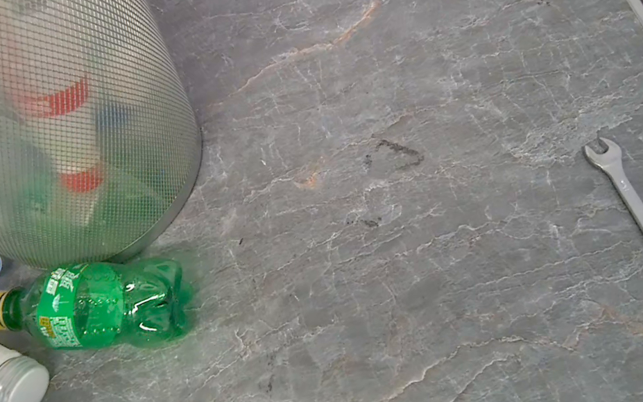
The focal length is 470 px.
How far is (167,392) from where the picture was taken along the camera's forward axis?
33.7 centimetres

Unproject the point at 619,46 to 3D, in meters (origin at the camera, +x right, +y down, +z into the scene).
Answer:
(0.258, -0.125, 0.442)

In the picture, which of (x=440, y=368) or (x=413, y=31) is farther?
(x=413, y=31)

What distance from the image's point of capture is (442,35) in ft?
1.56

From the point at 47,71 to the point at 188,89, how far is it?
0.769 ft

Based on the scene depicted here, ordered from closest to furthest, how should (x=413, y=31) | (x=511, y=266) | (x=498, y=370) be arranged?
(x=498, y=370)
(x=511, y=266)
(x=413, y=31)

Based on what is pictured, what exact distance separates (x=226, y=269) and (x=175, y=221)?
69 mm

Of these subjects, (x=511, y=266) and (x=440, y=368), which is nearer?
(x=440, y=368)

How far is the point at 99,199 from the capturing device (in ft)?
1.09

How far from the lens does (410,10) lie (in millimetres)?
498

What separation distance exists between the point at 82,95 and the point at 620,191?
0.39 m

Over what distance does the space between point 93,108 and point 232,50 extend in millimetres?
237

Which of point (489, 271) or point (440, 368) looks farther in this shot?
point (489, 271)

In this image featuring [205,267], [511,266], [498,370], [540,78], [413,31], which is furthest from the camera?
[413,31]

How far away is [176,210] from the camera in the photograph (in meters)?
0.41

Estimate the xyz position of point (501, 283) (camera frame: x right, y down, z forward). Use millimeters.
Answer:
(129, 56, 351)

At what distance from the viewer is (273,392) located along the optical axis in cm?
33.0

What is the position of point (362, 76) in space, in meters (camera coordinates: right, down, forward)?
(0.037, -0.113, 0.464)

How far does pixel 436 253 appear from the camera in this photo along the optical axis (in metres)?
0.37

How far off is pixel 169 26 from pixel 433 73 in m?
0.30

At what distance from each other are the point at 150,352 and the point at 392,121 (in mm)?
277

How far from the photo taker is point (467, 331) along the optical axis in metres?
0.34

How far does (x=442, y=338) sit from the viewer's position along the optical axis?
0.34m
